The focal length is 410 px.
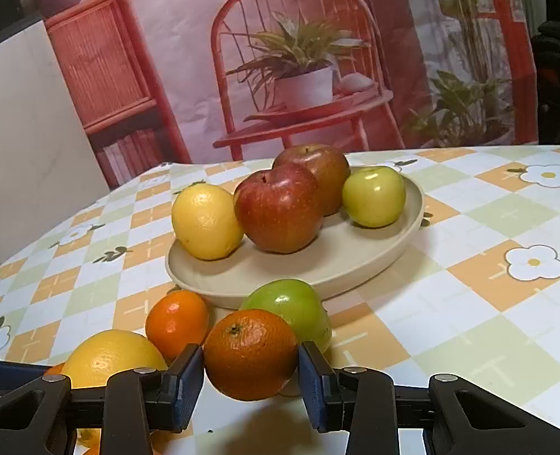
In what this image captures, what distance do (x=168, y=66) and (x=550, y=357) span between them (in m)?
0.907

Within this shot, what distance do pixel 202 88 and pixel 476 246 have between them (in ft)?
2.588

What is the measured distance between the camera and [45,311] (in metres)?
0.337

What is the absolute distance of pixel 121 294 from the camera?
0.327m

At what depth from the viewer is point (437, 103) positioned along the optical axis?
1.019 m

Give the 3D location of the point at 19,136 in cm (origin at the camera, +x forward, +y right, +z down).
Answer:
(111.3, -81.8, -30.3)

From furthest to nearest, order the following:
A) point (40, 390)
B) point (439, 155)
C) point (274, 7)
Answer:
point (274, 7), point (439, 155), point (40, 390)

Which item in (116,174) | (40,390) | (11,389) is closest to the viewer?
(40,390)

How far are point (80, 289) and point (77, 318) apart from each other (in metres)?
0.057

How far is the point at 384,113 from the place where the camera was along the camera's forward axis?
100.5cm

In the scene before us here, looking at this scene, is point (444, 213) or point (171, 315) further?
point (444, 213)

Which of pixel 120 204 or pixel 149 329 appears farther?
pixel 120 204

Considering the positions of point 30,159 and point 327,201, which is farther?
point 30,159

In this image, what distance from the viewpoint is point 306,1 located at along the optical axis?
34.13 inches

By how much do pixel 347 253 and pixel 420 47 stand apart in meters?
0.886

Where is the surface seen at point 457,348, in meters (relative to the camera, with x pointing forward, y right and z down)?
(0.181, 0.086, 0.057)

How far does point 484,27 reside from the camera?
95.1 centimetres

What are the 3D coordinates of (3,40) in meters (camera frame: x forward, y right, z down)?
(0.996, -0.851, -0.608)

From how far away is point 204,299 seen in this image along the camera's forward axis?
0.243 metres

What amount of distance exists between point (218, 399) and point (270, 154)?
0.840 meters

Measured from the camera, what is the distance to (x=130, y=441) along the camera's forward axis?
0.061 metres

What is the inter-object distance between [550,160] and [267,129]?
2.344ft

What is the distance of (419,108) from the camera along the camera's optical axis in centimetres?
101.7
